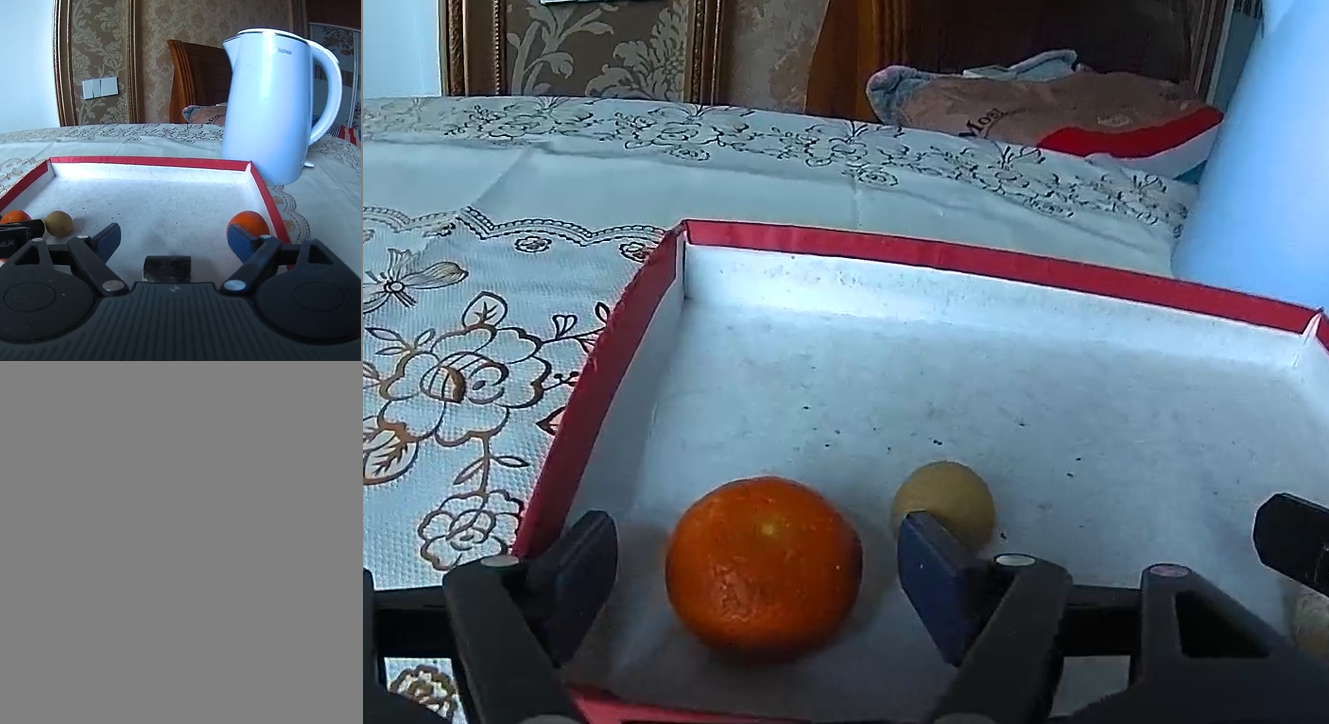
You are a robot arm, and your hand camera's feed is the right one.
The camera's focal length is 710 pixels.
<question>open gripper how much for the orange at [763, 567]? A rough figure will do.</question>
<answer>Best guess: 4 centimeters.</answer>
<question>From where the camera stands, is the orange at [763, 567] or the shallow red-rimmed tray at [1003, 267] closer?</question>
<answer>Closer: the orange</answer>
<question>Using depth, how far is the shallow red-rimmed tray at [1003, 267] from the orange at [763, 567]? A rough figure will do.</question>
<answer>Approximately 18 centimeters.</answer>
